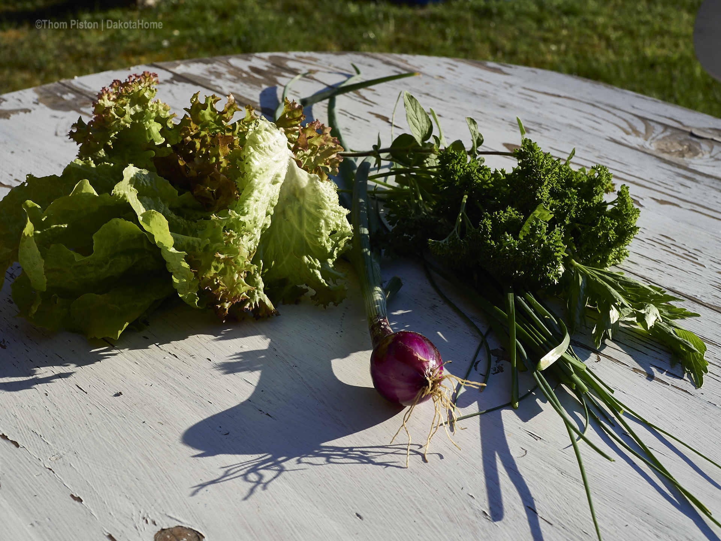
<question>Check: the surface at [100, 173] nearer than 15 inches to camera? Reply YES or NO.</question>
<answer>NO</answer>
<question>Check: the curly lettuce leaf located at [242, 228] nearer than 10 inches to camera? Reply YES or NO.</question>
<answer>NO</answer>
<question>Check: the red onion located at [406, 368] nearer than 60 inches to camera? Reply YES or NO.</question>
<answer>YES</answer>
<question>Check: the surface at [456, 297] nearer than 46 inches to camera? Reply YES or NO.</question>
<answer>YES</answer>
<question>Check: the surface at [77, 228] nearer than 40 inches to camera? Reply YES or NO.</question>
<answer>YES</answer>
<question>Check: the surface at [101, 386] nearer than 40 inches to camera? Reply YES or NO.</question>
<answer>YES</answer>
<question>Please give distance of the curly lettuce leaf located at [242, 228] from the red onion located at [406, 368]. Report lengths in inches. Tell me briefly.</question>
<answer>About 6.5 inches, straight-line.</answer>
